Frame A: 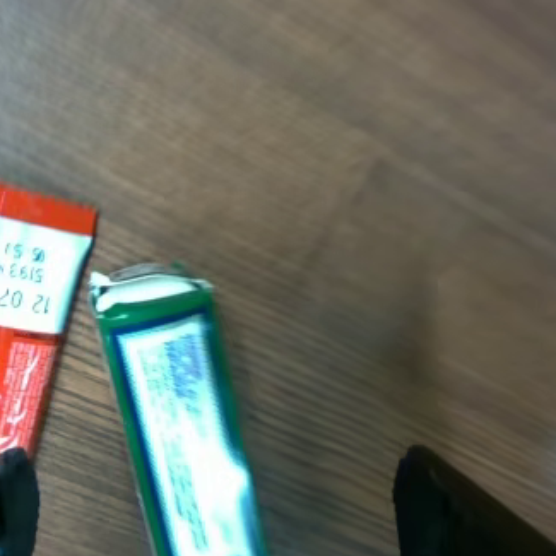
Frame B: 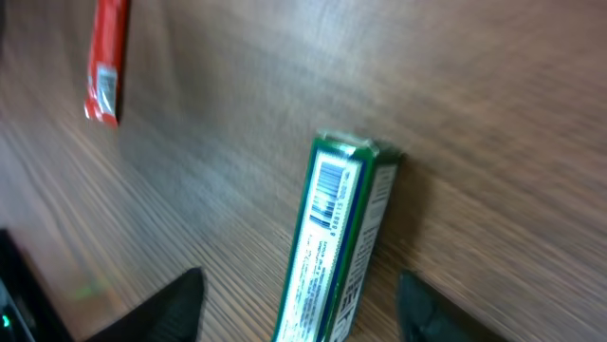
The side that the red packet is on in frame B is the left.
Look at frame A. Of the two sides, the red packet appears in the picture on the left.
